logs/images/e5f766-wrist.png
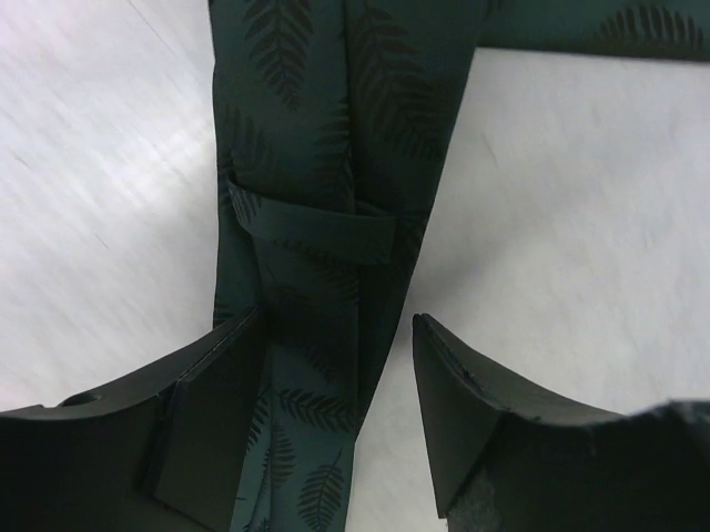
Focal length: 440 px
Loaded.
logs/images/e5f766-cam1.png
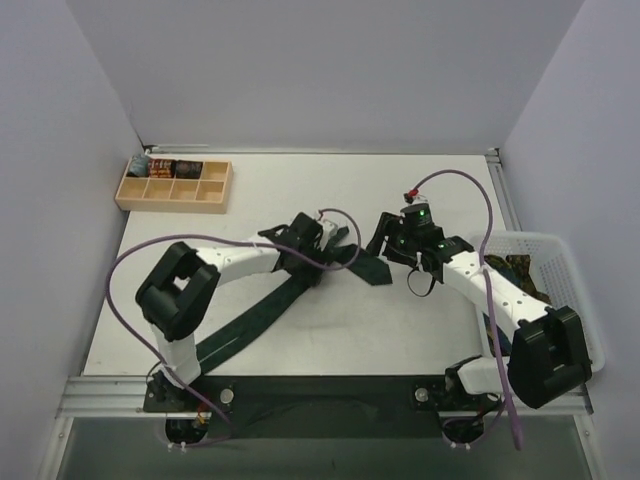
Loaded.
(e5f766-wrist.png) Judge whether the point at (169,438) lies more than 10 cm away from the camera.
No
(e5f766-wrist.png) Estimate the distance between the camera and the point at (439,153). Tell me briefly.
12.3 cm from the camera.
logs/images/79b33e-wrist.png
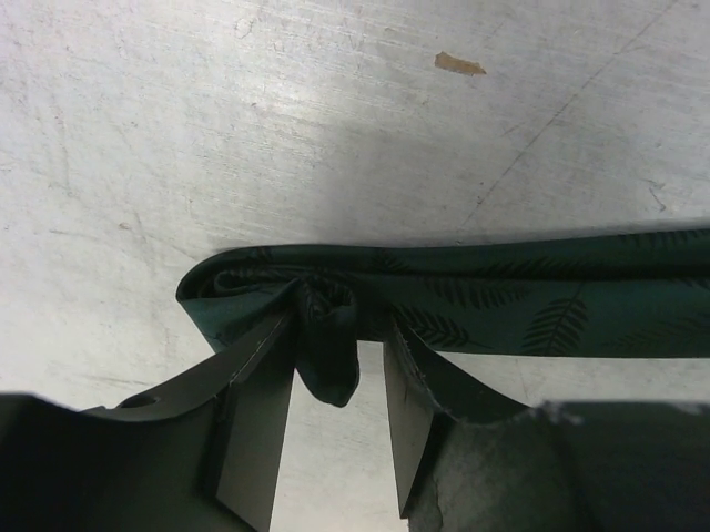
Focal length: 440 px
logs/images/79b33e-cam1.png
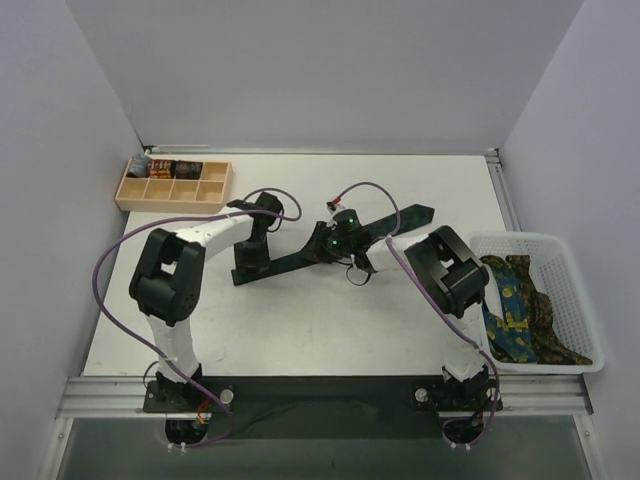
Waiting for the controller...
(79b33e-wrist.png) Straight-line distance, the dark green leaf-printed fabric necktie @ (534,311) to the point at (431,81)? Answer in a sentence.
It comes to 7.6 cm.
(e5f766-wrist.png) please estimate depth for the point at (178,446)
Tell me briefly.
Looks like 7.9 cm.
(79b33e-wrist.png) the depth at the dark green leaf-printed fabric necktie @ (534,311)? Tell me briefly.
Around 13.7 cm.
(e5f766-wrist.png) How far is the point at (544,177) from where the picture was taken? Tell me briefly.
Roughly 14.5 cm from the viewpoint.
